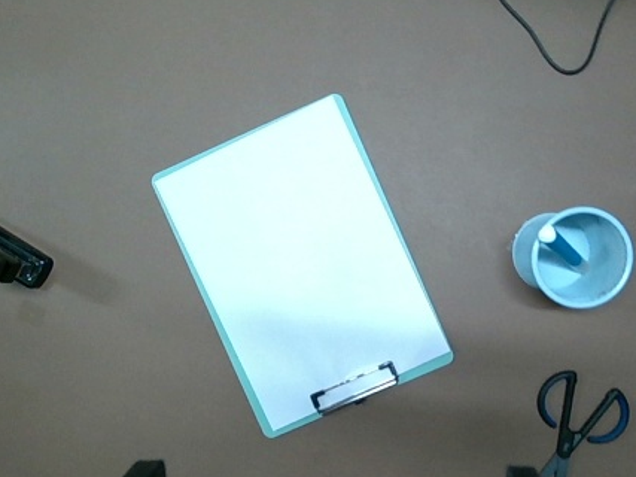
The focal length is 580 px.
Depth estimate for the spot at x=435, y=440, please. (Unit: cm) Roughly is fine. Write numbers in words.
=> sixty centimetres
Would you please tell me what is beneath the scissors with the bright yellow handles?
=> The brownish-grey surface, though the scissors' handles are dark, not yellow.
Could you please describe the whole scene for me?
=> A clipboard holding blank white paper lies at an angle on a plain brownish-grey surface. To its right are a light blue cup with a marker inside and a pair of dark-handled scissors, with a dark cable at the top right. A black object comes in from the left edge, and small dark shapes show along the bottom edge.
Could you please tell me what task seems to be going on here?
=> Possibly picking up the marker to write on the paper, though it isn't certain.
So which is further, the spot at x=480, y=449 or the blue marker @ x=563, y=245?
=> the spot at x=480, y=449
